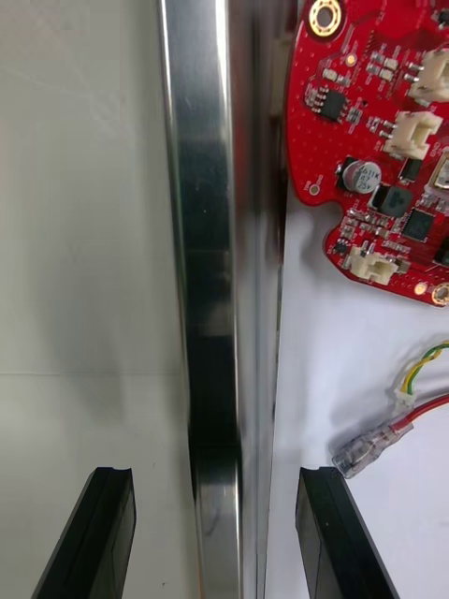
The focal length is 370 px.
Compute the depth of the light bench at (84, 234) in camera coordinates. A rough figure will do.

0.10 metres

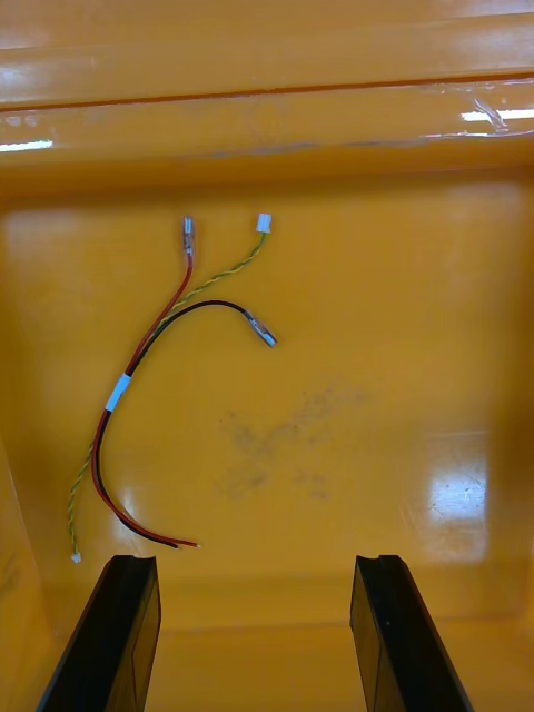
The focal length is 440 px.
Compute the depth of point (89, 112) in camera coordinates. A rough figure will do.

0.13 metres

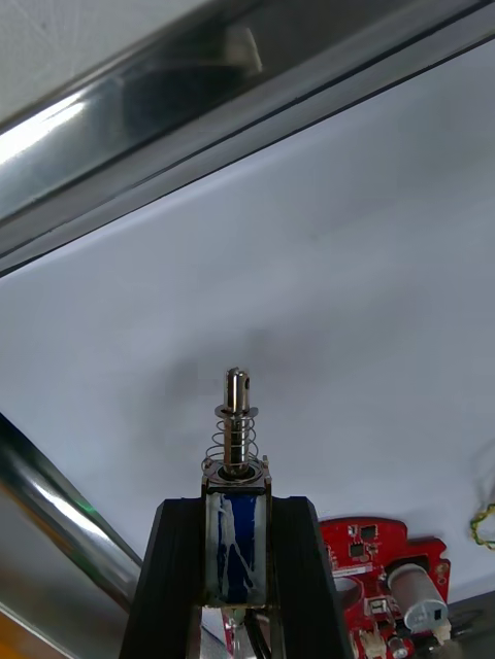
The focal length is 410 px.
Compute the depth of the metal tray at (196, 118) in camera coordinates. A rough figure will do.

0.06 metres

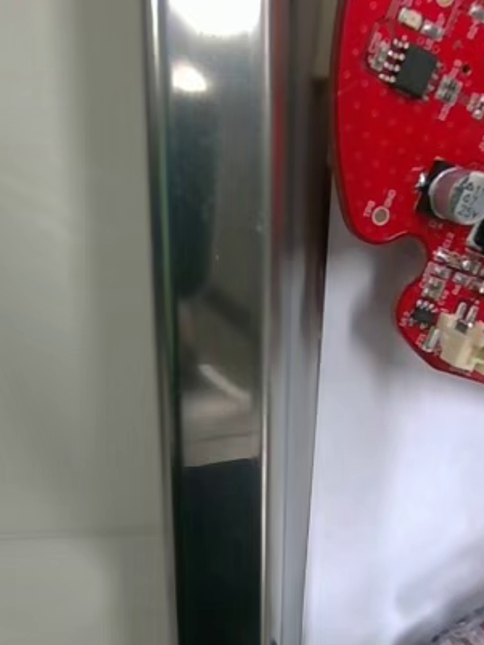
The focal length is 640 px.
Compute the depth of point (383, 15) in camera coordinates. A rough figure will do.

0.08 metres

